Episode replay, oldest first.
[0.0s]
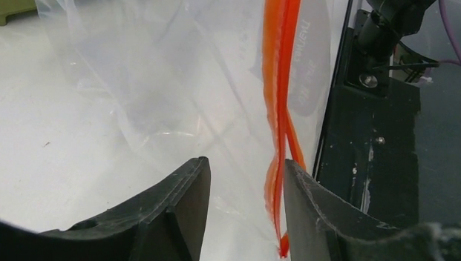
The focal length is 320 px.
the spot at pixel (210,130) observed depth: 40.3 centimetres
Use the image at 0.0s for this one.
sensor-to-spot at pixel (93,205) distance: 34.2 centimetres
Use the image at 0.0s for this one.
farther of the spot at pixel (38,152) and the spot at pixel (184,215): The spot at pixel (38,152)
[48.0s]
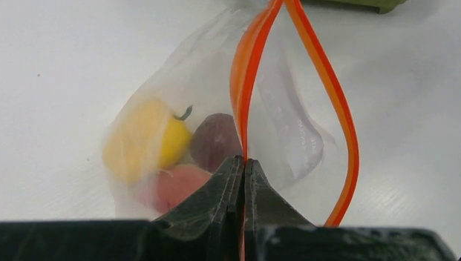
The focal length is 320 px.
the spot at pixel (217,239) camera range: 6.9 centimetres
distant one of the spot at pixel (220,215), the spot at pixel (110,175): The spot at pixel (110,175)
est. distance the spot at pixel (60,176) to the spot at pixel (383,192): 37.0 centimetres
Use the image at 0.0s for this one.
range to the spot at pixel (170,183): 11.1 centimetres
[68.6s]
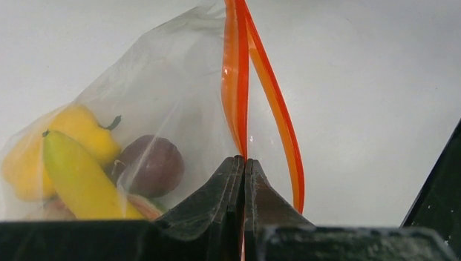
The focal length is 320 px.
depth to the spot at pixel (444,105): 42.7 centimetres
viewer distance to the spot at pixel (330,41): 44.6 centimetres
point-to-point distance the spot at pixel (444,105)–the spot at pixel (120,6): 45.7 centimetres
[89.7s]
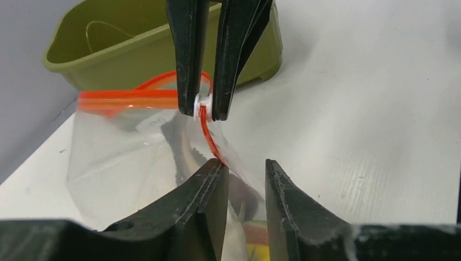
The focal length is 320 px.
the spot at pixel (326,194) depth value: 38.2 centimetres
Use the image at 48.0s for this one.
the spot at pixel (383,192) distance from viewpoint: 38.4 centimetres
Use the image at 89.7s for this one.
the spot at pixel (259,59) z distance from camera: 53.2 centimetres
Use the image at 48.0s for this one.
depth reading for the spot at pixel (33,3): 43.8 centimetres
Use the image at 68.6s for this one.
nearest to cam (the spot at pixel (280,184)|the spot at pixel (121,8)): The spot at pixel (280,184)
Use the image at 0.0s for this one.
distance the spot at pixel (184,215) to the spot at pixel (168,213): 1.8 centimetres
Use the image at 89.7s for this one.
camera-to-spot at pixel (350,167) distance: 39.6 centimetres
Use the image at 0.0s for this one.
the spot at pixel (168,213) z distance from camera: 9.0 centimetres
